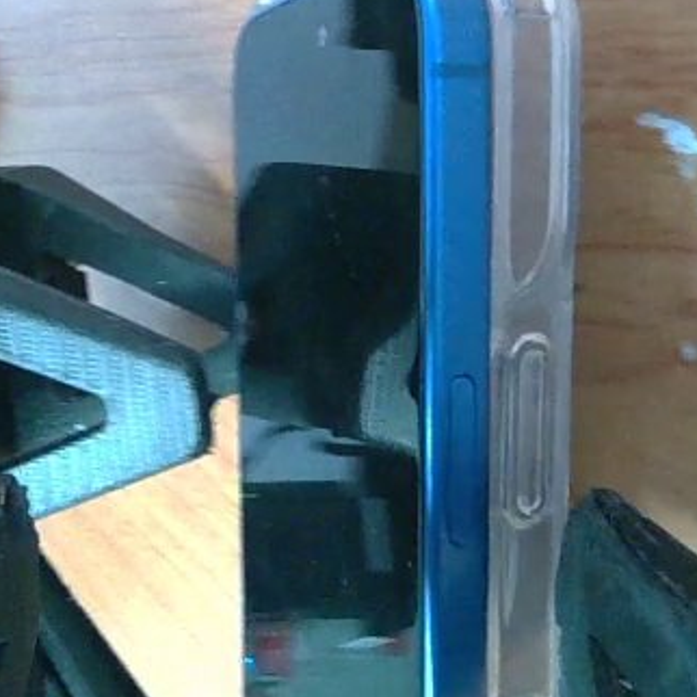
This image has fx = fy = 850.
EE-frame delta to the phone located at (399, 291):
Right 1 cm / up 2 cm / forward 2 cm.
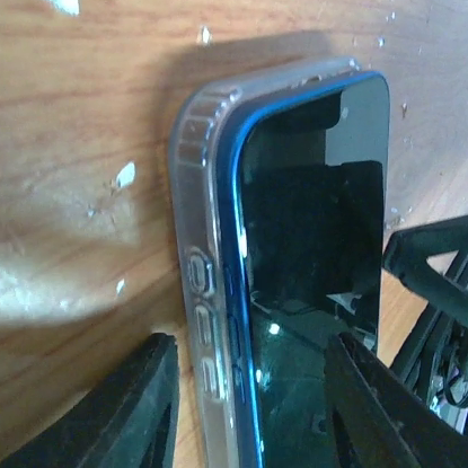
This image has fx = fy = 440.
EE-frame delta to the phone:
Right 0 cm / up 4 cm / forward 1 cm.
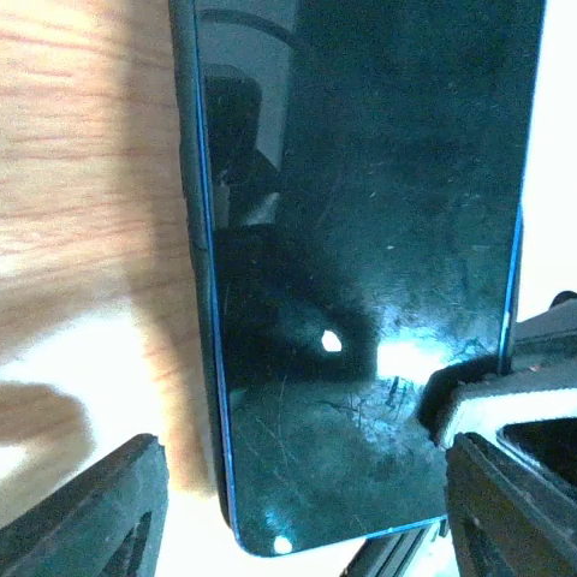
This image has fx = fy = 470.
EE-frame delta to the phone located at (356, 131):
Right 1 cm / up 6 cm / forward 2 cm.
